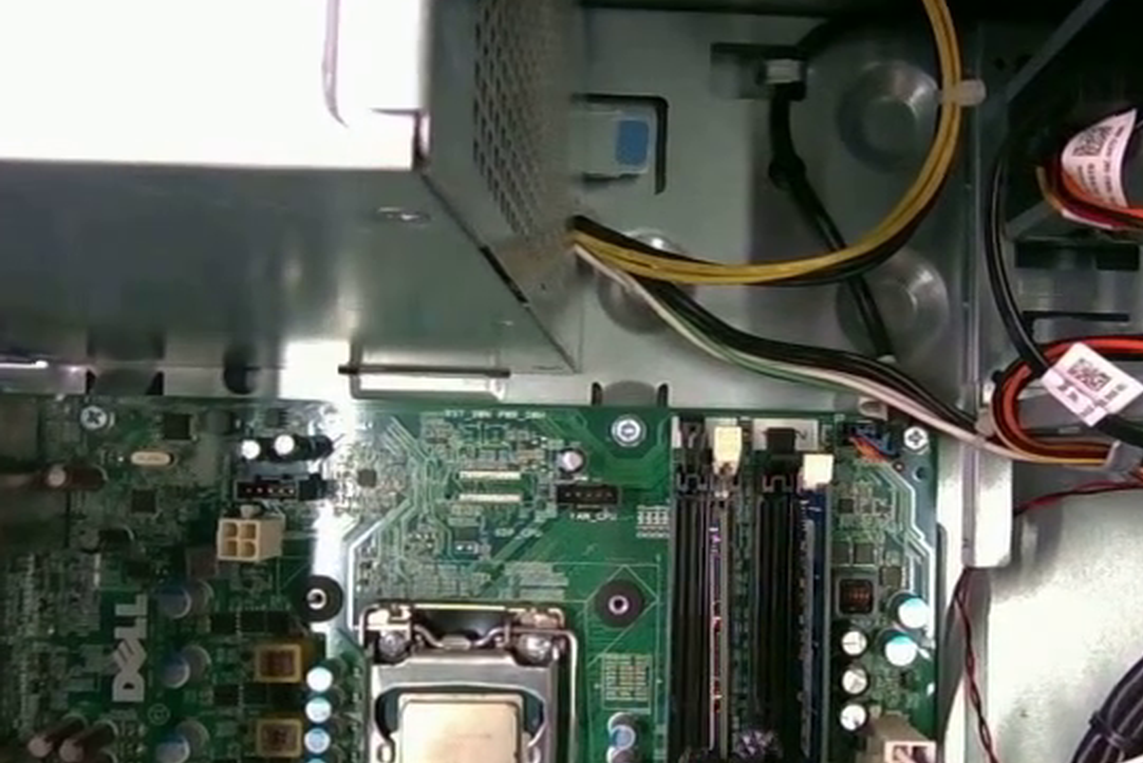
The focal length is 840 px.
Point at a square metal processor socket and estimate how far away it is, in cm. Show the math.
Pixel: (457, 742)
Opposite edges: (396, 760), (520, 760)
Size in the image = 520 - 396 = 124 px
Actual size ≈ 3.0 cm
Distance = focal length · actual size / size in the image = 840 · 3.0 / 124 = 20.3 cm
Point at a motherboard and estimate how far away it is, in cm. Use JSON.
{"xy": [334, 652], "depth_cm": 20.6}
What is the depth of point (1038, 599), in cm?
22.8
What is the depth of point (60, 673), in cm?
20.6
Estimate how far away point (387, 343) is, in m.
0.175
